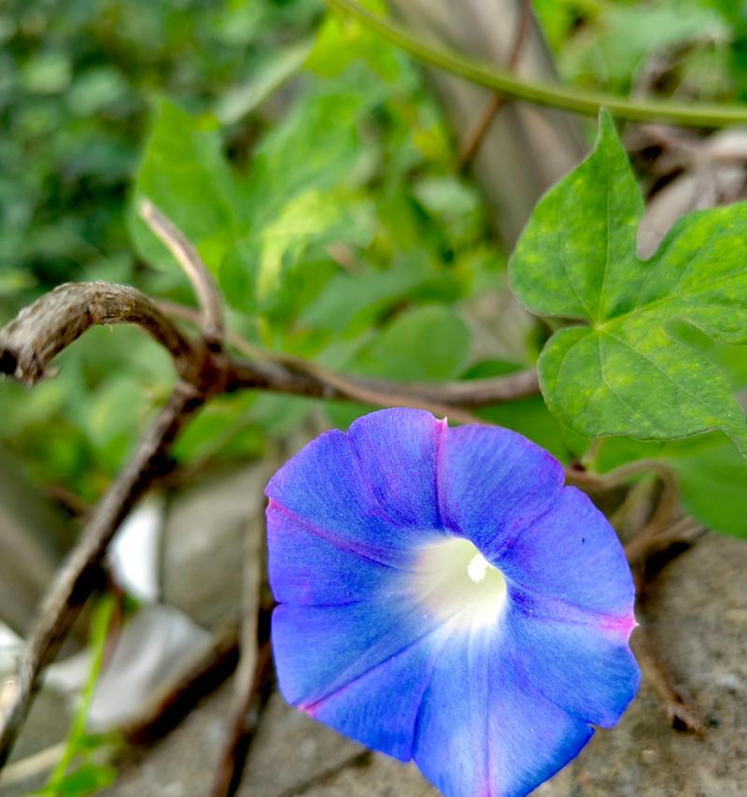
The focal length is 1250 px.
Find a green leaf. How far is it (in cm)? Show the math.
Location: (187, 187)
Opposite edges: (174, 105), (215, 271)
Size in pixels = √((215 - 174)² + (271 - 105)²) = 171 px
Real size ≈ 4.0 cm
Depth = focal length × real size / size in pixels = 1250 × 4.0 / 171 = 29.2 cm
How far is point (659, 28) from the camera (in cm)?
36.1
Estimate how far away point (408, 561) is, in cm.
20.2
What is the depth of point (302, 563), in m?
0.196
